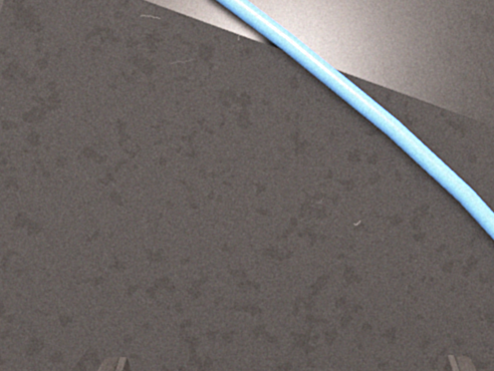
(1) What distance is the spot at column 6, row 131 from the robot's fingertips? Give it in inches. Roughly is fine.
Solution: 6
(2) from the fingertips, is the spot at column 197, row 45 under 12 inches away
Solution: Yes
